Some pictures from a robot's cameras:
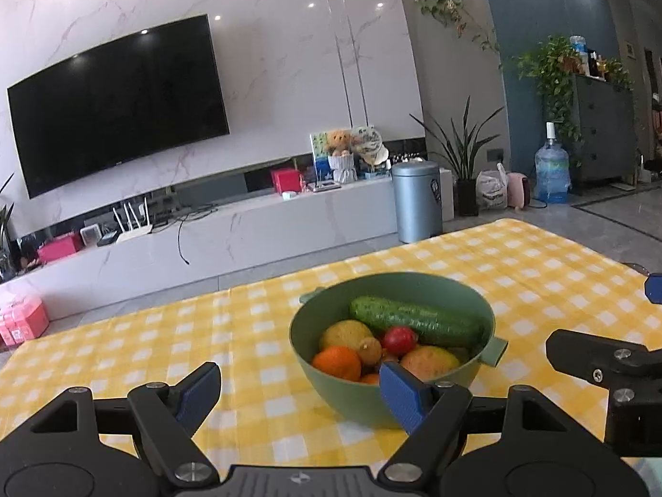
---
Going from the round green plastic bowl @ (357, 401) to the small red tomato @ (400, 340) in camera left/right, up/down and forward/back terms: 0.05 meters right, 0.04 meters up and 0.06 meters forward.
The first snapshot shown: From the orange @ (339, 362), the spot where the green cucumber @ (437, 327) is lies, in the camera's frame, 0.09 meters right, 0.03 meters up and 0.01 meters forward.
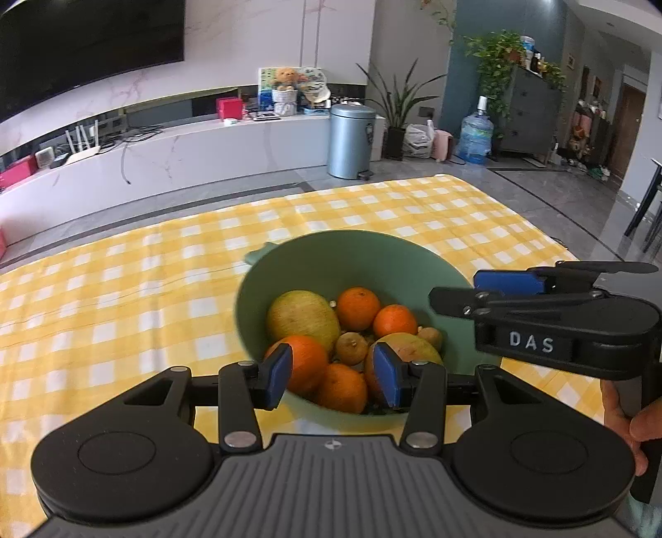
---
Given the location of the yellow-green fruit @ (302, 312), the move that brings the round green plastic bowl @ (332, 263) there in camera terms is 0.02 meters left, 0.04 meters down and 0.07 meters back.
